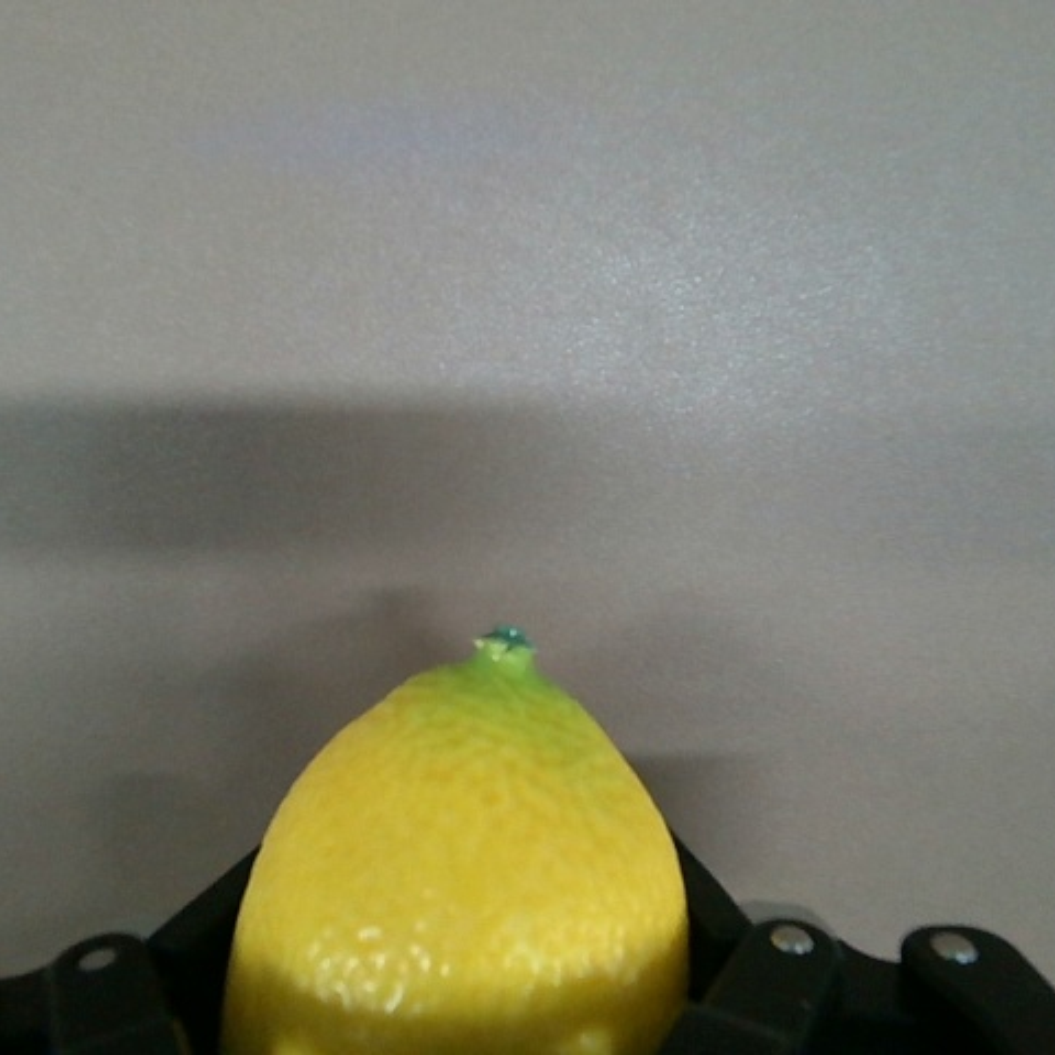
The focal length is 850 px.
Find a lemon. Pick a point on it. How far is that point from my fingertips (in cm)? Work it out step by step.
Where the fingertips would meet: pixel (474, 840), depth ≈ 16.4 cm
Lemon: pixel (464, 889), depth ≈ 9.6 cm
Forward = object depth − fingertip depth = 9.6 − 16.4 = -6.8 cm
Right of the fingertips ≈ 0.3 cm
Down from the fingertips ≈ -1.9 cm
Total distance = √(forward² + right² + down²) = √((-6.8)² + 0.3² + (-1.9)²) = 7.1 cm
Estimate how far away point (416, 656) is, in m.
0.163
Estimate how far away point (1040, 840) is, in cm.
17.6
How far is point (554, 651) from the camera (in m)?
0.165
